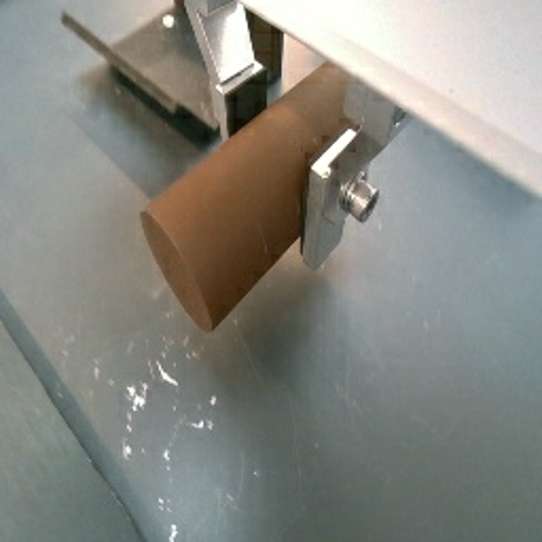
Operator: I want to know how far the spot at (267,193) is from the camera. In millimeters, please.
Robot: Somewhere near 111 mm.
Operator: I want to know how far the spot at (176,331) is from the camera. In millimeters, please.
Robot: Somewhere near 171 mm.
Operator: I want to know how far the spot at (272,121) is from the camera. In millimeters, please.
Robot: Somewhere near 120 mm.
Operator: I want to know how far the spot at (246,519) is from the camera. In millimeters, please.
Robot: Somewhere near 135 mm.
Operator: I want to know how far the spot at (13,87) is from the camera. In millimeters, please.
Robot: Somewhere near 254 mm.
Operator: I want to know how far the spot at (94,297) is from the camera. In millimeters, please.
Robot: Somewhere near 178 mm.
